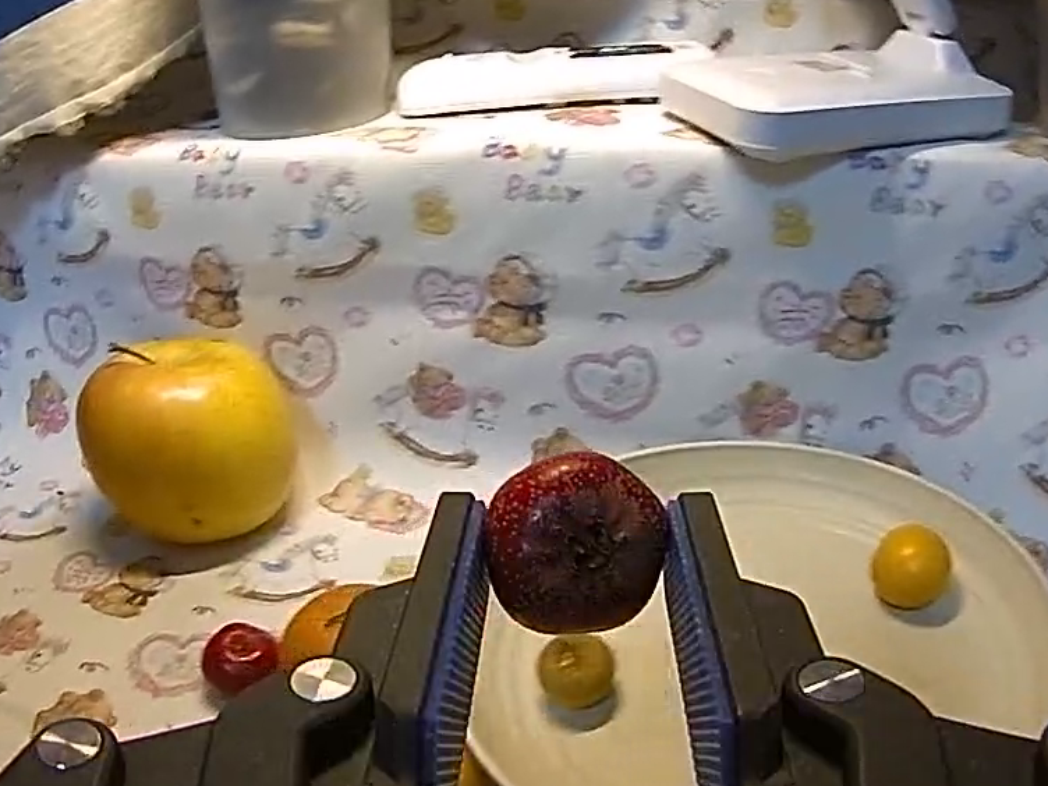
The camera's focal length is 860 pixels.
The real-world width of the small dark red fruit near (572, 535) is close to 25 mm.
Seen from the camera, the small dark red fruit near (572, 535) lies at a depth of 111 mm.
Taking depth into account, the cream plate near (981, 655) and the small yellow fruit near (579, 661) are 132 mm apart.
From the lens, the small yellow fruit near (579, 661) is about 237 mm away.
